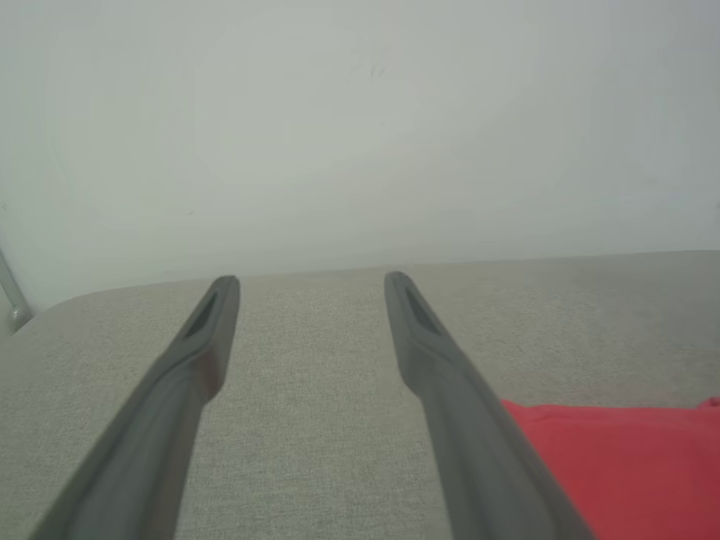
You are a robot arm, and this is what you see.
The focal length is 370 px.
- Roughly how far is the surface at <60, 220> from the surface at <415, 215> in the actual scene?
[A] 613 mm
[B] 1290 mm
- A
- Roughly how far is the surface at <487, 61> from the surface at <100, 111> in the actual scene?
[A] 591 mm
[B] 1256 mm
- A
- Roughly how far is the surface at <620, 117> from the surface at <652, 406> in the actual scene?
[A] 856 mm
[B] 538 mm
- B
